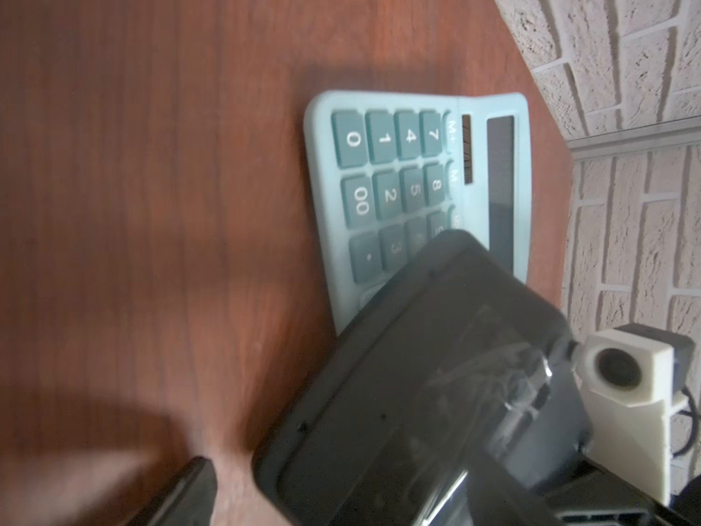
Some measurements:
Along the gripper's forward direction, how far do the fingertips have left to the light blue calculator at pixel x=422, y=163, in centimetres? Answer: 9.8 cm
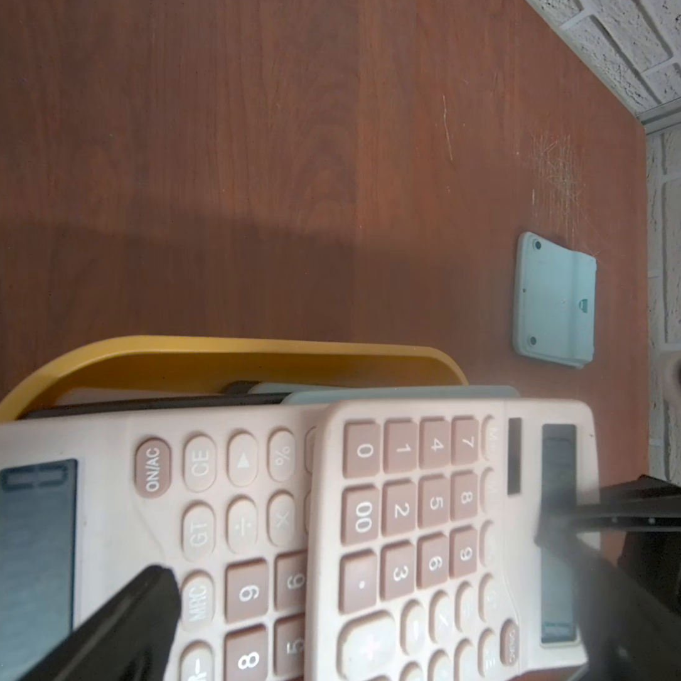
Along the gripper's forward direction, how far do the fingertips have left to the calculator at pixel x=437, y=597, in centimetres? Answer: 4.5 cm
